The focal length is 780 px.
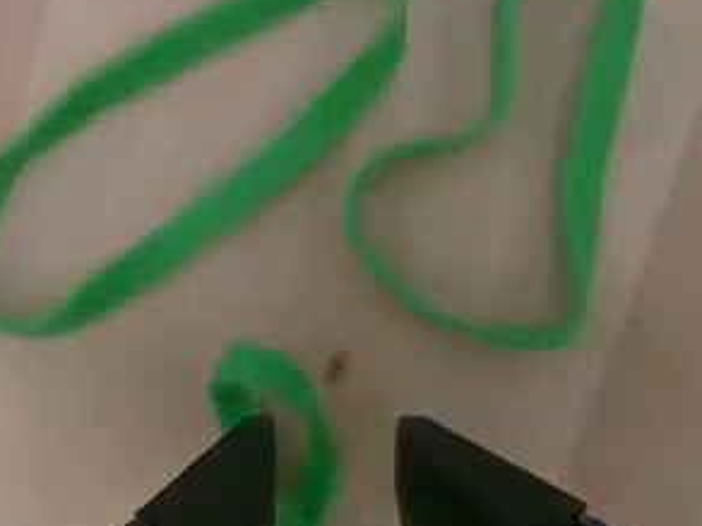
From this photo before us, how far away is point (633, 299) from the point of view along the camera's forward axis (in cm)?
12.0

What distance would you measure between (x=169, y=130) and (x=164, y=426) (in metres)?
0.05

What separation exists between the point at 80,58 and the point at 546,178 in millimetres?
72

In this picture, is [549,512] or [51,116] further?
[51,116]

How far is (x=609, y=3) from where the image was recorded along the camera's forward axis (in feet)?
0.39

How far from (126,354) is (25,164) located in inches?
1.30

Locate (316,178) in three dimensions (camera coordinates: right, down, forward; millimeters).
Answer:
(-6, -12, 118)

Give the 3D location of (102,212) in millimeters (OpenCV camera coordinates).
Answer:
(-38, -8, 117)

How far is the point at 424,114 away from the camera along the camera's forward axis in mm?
118

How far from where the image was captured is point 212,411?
0.390ft

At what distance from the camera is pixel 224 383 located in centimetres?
11.8

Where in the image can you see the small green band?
(304, 519)

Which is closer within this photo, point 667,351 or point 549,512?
point 549,512

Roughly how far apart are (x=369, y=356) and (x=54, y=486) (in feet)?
0.18

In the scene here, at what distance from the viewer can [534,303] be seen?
0.12 m

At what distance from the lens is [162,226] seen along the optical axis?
0.12m

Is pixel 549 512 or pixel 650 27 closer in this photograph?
pixel 549 512

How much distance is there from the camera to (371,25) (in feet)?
0.39
